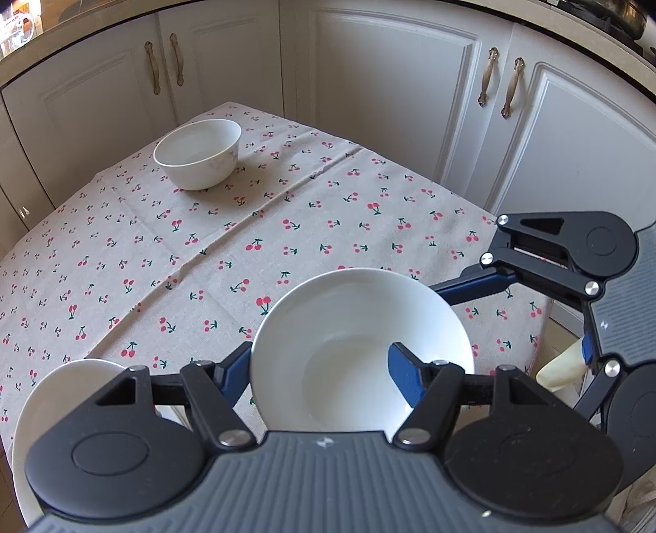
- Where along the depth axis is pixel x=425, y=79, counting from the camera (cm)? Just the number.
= 57.4
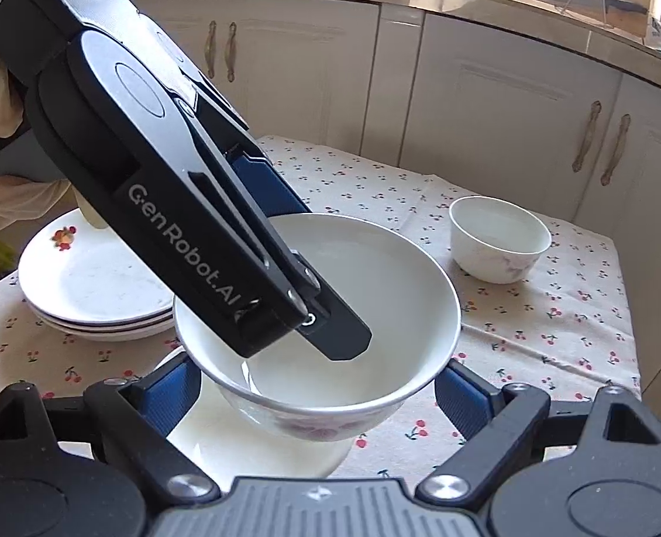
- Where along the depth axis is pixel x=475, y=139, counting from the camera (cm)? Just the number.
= 78.2
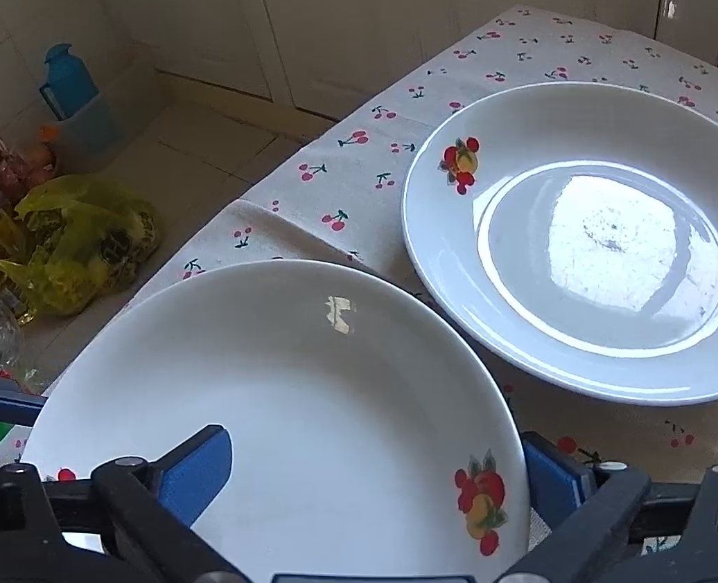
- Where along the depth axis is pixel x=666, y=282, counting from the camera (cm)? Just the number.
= 19.7
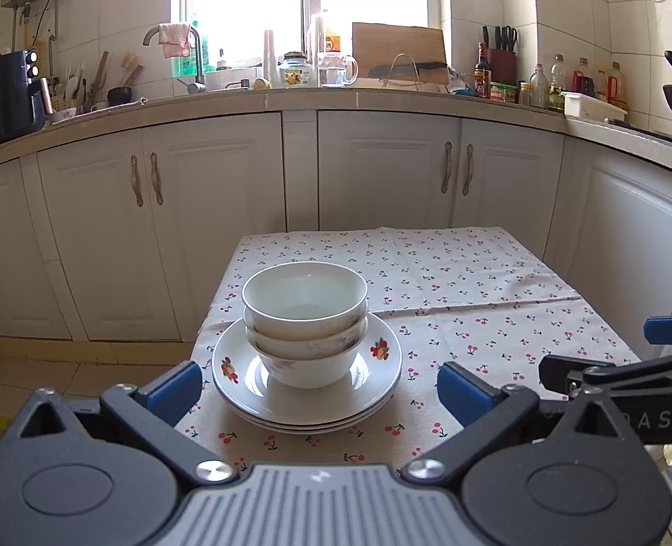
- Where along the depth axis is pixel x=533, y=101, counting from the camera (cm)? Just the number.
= 106.2
